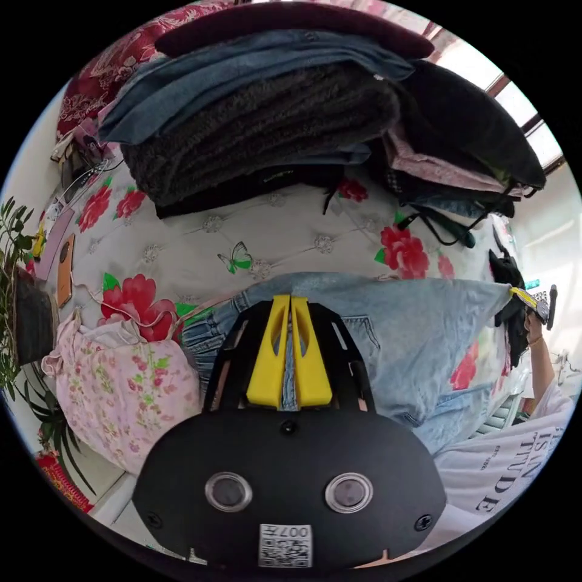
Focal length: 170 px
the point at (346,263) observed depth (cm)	35
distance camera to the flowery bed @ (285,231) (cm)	34
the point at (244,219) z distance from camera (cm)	32
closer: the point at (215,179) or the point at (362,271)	point at (215,179)
